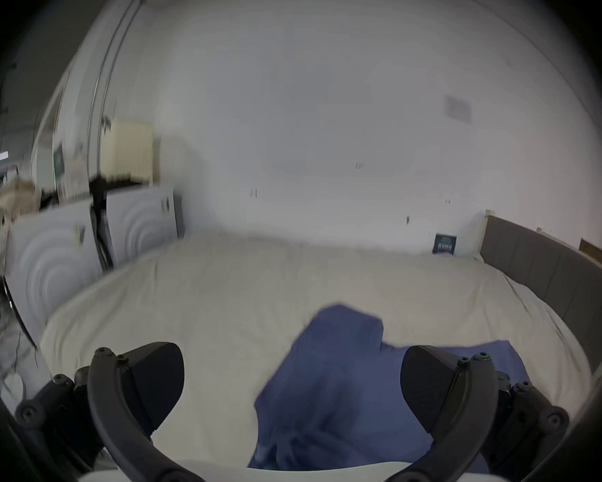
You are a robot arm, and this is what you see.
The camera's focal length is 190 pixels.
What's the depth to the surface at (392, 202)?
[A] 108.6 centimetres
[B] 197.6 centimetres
A
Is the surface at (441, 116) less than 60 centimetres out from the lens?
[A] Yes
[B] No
B
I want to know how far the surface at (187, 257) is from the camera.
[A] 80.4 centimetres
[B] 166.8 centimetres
A
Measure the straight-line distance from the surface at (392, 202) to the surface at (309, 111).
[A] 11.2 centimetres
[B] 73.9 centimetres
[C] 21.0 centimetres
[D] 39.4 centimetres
B
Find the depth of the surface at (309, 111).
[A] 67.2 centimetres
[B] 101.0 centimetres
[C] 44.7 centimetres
B
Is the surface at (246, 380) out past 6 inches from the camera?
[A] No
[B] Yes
B
